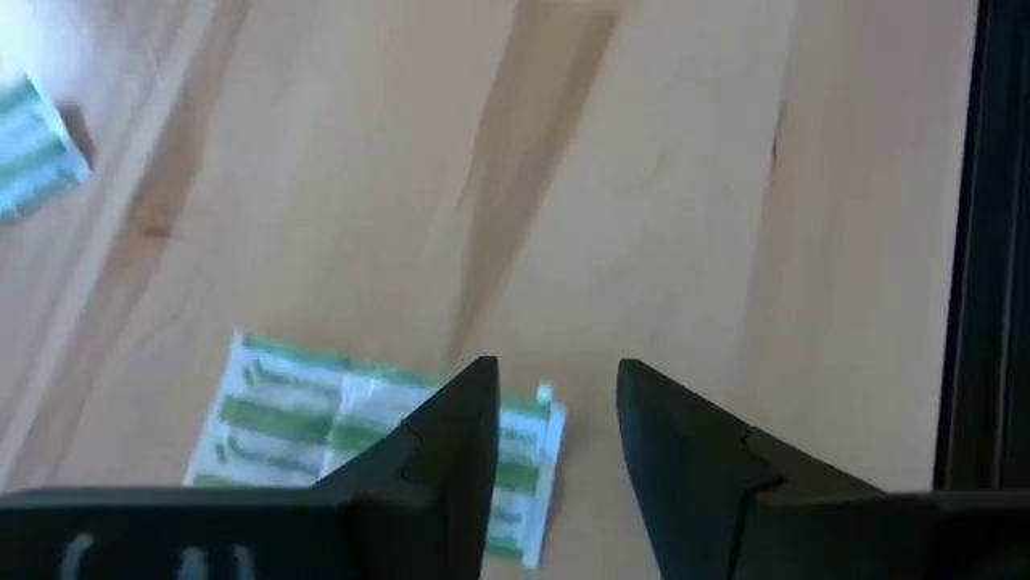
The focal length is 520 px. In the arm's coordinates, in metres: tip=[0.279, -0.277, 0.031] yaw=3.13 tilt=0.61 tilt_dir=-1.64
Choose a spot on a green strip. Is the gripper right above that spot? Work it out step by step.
Green strip: at (301, 427)
Spot straight below the gripper: (553, 396)
Offset right in the image ≈ -0.066 m
Offset up in the image ≈ -0.008 m
Image right, in the arm's axes = (cos(yaw), sin(yaw)) = (cos(3.13), sin(3.13)) = (-1.000, 0.012)
Image up, in the arm's axes = (-sin(yaw), cos(yaw)) = (-0.012, -1.000)
Move = offset right × image right + offset up × image up = -0.066 × (-1.000, 0.012) + (-0.008) × (-0.012, -1.000) = (0.066, 0.007) m
Goal = tip + move = (0.279, -0.277) + (0.066, 0.007) = (0.345, -0.270) m
Distance to move = √(0.066² + 0.007²) = 0.066 m
Lined up (within 0.02 m)? 0.066 ≥ 0.02, so no
